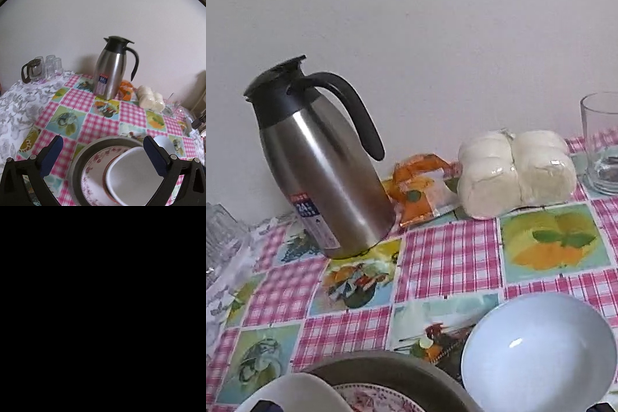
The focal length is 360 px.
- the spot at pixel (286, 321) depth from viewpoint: 430 millimeters
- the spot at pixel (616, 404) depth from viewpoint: 209 millimeters
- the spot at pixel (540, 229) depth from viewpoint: 394 millimeters
